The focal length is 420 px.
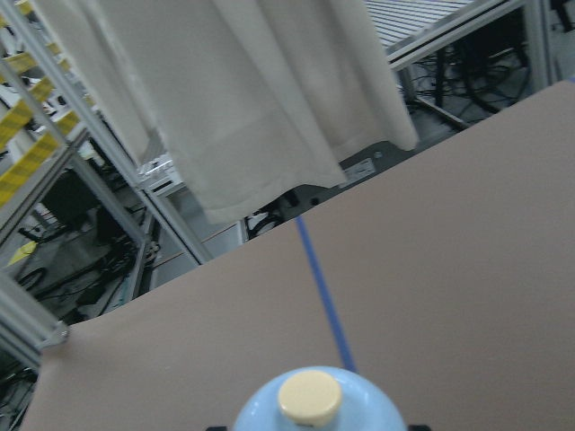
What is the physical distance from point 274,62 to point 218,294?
2.078 feet

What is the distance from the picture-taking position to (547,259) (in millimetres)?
360

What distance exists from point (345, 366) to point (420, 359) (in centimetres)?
6.7

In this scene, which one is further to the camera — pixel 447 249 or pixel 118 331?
pixel 118 331

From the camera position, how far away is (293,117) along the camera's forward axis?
41.19 inches

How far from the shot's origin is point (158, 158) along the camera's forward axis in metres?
1.26

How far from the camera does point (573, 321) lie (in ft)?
1.01

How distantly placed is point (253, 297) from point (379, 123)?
81.3 centimetres

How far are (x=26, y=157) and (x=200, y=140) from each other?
50.18 inches

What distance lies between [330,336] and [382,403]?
10.53 inches

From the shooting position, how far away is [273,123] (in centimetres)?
113.9

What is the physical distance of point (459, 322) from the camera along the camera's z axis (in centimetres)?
35.3

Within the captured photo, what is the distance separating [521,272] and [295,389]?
0.973 ft

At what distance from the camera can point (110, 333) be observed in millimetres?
588

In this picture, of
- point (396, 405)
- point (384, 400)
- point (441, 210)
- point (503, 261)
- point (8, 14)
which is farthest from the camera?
point (8, 14)

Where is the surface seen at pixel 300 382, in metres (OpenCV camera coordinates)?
(0.005, 0.058, 0.146)

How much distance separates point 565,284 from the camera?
1.097ft

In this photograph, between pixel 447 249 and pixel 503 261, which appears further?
pixel 447 249

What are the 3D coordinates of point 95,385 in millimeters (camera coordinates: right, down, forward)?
(-238, 210, 518)

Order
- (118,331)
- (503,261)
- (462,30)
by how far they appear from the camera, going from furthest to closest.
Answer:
1. (462,30)
2. (118,331)
3. (503,261)

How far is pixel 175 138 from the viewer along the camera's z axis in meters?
1.09

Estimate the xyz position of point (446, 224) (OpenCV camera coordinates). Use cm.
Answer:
(17.2, 0.7, 45.0)

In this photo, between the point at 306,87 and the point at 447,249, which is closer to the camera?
the point at 447,249
